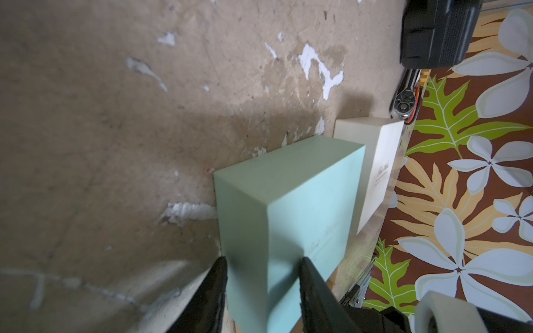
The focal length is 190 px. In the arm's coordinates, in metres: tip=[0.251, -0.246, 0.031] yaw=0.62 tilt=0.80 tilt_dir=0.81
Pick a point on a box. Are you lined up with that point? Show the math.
Box: pixel (286, 194)
Spot straight below the gripper: (264, 269)
Offset right in the picture ≈ -0.003 m
Offset up in the picture ≈ 0.047 m
Picture right, in the arm's axes = (cos(yaw), sin(yaw)) = (cos(0.62), sin(0.62)) = (0.814, 0.581)
Picture up, in the arm's axes = (-sin(yaw), cos(yaw)) = (-0.581, 0.814)
Move = offset right × picture right + offset up × picture up = -0.003 × (0.814, 0.581) + 0.047 × (-0.581, 0.814) = (-0.030, 0.037) m
New position = tip + move = (0.251, -0.246) + (-0.030, 0.037) = (0.221, -0.209) m
Distance to move = √((-0.030)² + 0.037²) = 0.048 m
Lined up (within 0.02 m)? 0.048 ≥ 0.02, so no
